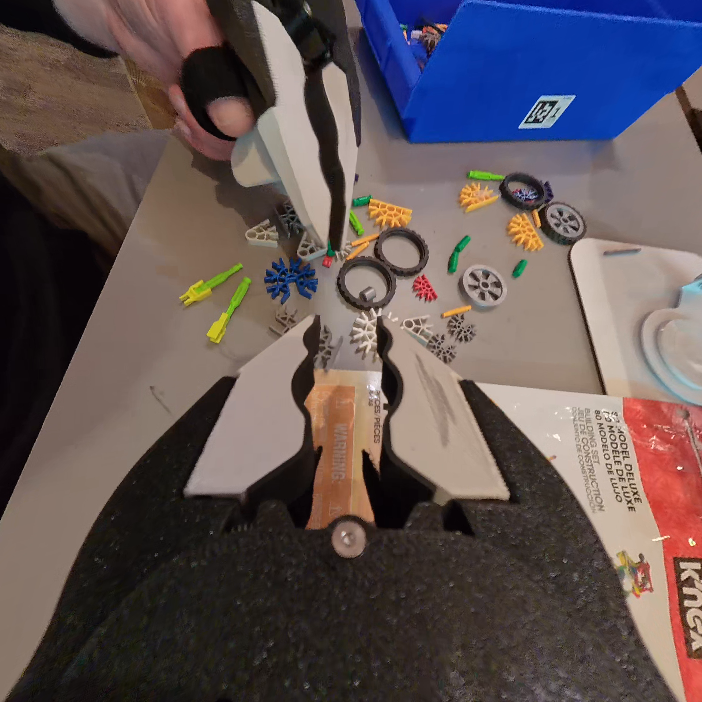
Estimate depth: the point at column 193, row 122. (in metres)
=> roughly 0.182 metres
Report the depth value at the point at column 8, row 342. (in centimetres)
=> roughly 16.6 centimetres
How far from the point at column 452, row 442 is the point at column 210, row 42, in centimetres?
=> roughly 20.0 centimetres
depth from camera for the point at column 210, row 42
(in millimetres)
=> roughly 137 millimetres
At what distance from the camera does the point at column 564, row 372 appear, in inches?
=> roughly 9.0 inches
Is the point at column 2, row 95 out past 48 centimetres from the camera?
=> yes
